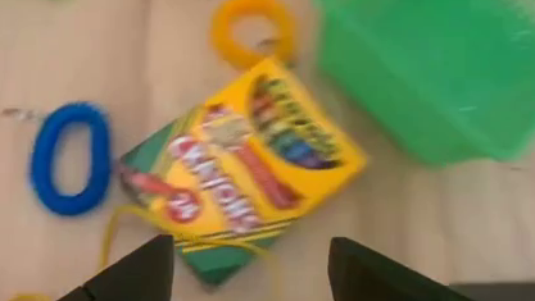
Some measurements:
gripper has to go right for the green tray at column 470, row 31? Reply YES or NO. YES.
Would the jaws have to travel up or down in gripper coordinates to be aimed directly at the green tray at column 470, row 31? Up.
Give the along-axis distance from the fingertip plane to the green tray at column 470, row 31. 17.8 centimeters.
